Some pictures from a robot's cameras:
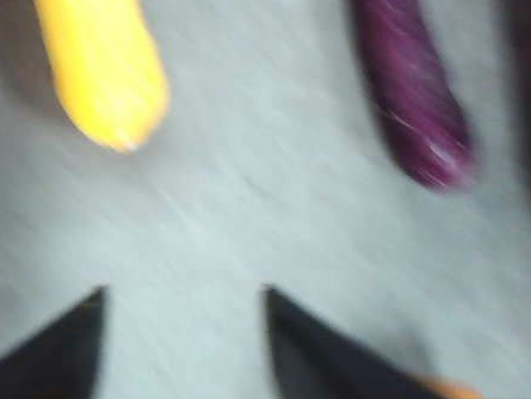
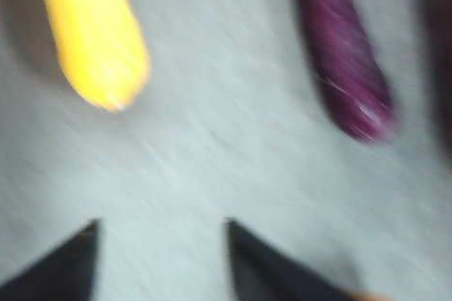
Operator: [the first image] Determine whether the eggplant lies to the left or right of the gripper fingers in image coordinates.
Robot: right
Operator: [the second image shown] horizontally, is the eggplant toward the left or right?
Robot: right
